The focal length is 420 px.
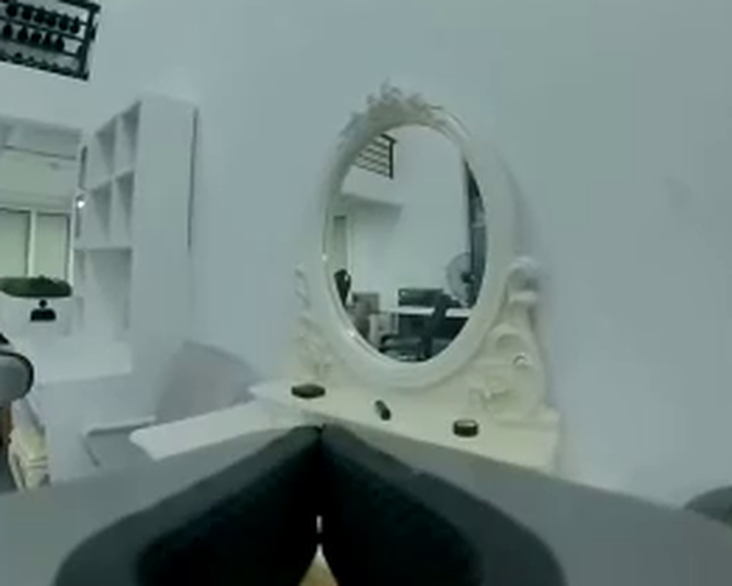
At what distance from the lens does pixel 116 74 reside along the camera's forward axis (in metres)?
2.285

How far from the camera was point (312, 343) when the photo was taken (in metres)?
1.112

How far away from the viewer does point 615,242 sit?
709mm

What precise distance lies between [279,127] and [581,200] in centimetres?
92.2

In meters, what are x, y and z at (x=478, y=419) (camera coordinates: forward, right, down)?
(0.851, 0.227, 0.257)

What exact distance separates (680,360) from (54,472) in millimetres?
1810

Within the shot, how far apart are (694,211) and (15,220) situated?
5.731m

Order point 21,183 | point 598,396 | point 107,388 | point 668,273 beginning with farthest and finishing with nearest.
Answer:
point 21,183 > point 107,388 > point 598,396 > point 668,273

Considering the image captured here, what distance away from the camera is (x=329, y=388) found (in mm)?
1078

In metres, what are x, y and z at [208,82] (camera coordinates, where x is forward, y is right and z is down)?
(1.528, -0.646, -0.863)

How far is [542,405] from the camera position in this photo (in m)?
0.794

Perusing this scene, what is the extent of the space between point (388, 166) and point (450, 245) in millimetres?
252

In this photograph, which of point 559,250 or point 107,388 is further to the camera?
point 107,388

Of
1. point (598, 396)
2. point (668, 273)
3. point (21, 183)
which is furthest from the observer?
point (21, 183)

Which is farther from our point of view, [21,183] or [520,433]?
[21,183]

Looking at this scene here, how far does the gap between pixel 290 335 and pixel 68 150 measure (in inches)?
150.80

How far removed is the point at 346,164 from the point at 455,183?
30.5 cm

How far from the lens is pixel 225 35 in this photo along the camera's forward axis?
4.768ft

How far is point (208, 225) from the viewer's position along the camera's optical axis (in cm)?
151.8

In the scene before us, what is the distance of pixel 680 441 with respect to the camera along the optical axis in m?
0.658

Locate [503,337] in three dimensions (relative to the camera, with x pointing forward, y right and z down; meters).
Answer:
(0.820, 0.267, 0.090)

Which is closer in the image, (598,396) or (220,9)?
(598,396)

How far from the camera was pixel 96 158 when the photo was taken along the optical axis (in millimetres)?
1861
